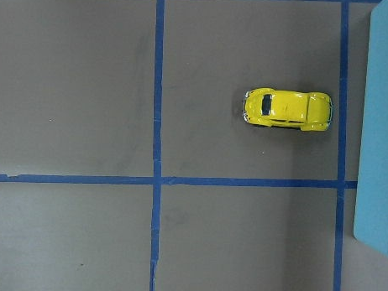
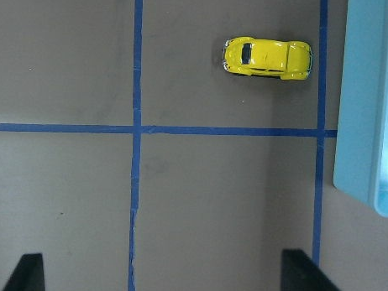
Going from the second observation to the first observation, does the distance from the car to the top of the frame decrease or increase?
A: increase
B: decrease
A: increase
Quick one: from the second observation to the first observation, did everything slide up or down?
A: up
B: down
B: down
